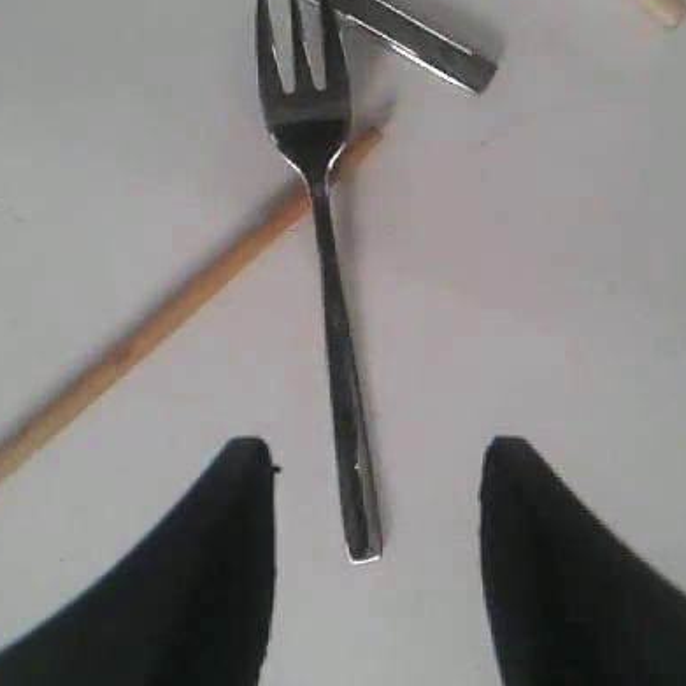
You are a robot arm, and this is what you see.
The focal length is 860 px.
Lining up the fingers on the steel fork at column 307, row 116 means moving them 2 centimeters to the left and 3 centimeters up.
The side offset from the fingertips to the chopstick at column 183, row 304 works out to 5 centimeters to the left.
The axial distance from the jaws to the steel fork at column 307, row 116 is 12 centimeters.
